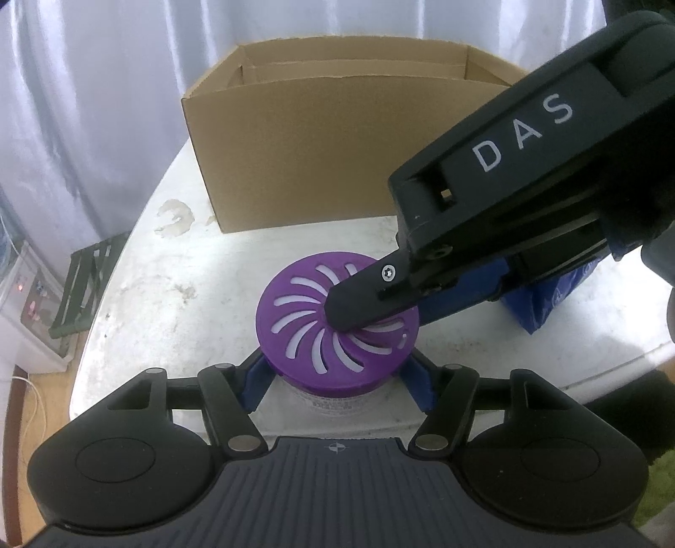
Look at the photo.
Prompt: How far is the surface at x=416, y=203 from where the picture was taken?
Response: 7.9 centimeters

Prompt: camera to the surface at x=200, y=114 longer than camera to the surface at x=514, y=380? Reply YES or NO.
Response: YES

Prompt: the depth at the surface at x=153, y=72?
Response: 43.7 centimeters

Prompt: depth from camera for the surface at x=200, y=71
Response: 45.6 centimeters

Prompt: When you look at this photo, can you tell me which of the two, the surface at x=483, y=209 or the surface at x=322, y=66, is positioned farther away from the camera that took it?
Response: The surface at x=322, y=66

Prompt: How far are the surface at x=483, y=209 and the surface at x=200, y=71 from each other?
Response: 62.7 centimeters

